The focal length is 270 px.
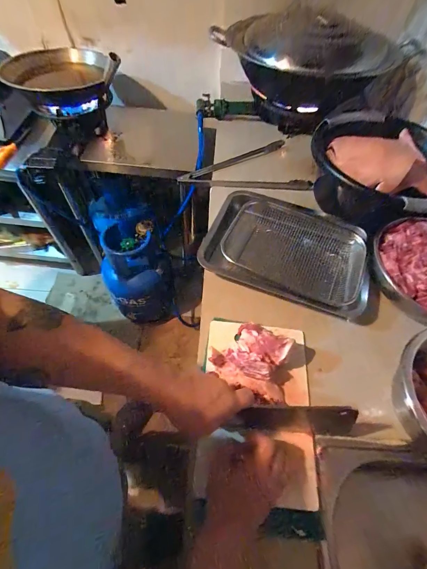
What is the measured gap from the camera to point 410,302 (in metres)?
0.495

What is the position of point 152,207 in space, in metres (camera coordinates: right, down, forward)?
(-0.262, -0.332, 1.167)

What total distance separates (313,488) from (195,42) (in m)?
1.316

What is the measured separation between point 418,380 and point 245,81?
1157 mm

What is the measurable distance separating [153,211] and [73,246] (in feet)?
1.974

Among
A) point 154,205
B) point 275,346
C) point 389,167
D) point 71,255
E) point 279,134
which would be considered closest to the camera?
point 275,346

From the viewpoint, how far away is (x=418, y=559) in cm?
52.0

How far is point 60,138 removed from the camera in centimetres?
107.2

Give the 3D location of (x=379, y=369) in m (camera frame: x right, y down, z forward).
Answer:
(0.402, 0.207, 0.662)

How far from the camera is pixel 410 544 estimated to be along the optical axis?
0.540 meters

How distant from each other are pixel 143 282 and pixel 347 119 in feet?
3.121

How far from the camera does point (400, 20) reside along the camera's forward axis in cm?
83.3

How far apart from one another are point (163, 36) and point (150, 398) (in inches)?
47.39

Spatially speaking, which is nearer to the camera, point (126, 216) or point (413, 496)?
point (413, 496)

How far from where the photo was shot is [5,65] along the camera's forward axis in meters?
1.018

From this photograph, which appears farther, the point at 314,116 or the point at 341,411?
the point at 314,116

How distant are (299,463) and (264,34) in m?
0.999

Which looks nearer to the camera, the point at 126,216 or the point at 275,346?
the point at 275,346

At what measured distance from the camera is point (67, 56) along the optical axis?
3.281ft

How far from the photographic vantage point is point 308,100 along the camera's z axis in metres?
0.787

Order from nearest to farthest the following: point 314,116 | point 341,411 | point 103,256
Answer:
point 341,411
point 314,116
point 103,256

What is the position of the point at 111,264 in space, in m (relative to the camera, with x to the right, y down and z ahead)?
(-0.483, -0.096, 1.290)

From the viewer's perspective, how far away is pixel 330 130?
0.679 meters
